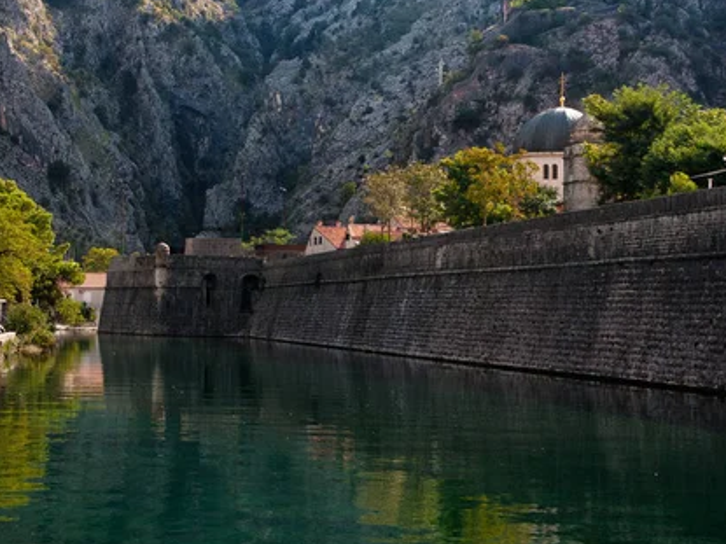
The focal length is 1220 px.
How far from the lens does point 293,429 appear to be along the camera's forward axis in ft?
99.5

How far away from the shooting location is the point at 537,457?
983 inches

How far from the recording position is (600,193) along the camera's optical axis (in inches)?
3118

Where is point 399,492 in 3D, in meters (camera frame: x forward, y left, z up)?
(21.03, -0.63, -3.80)

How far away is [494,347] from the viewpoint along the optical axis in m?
50.9

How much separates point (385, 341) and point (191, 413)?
31522 mm

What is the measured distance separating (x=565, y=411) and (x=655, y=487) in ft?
36.3

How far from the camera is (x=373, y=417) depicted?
3269 cm

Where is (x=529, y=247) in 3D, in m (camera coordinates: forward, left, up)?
(50.89, -6.94, 1.02)

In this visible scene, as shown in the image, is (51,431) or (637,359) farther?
(637,359)

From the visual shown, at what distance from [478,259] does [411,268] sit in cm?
900

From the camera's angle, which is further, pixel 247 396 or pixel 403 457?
pixel 247 396

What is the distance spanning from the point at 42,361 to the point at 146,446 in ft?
113

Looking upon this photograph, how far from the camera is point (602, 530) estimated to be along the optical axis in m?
18.0

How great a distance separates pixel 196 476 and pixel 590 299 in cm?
2453

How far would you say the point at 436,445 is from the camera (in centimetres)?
2699

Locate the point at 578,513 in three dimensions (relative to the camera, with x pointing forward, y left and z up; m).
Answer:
(19.29, -3.39, -3.81)

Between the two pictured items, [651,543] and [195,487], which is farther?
[195,487]

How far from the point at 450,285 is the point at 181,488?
38066 millimetres

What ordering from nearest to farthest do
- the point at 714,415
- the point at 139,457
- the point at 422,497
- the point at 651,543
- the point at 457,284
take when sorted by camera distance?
the point at 651,543 → the point at 422,497 → the point at 139,457 → the point at 714,415 → the point at 457,284

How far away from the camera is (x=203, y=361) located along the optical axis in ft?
204

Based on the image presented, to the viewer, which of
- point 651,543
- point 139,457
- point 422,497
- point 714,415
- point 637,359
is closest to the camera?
point 651,543

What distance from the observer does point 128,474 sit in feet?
74.6
